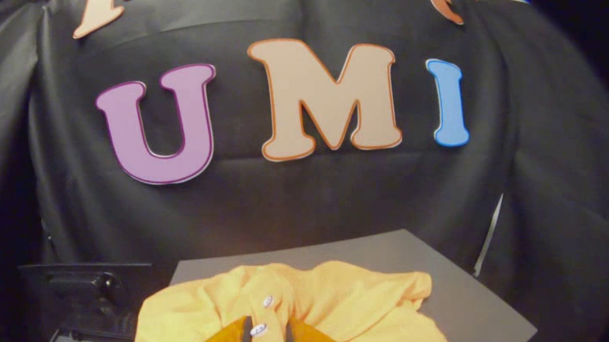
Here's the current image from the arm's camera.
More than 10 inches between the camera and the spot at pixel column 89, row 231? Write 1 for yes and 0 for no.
1
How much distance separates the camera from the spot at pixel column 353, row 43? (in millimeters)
492 millimeters
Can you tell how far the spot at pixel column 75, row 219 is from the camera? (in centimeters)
46.7 centimeters
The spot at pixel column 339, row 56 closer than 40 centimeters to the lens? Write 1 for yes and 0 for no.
0
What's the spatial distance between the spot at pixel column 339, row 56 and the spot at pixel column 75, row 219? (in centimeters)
79.9 centimeters
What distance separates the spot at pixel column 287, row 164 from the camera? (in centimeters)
55.1 centimeters
